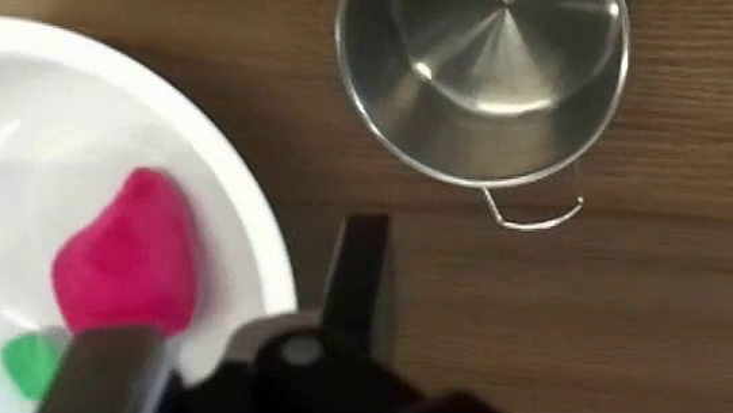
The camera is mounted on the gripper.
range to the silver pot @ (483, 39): 38 centimetres
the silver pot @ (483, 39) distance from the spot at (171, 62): 13 centimetres
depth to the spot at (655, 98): 37 centimetres
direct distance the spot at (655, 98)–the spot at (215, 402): 29 centimetres
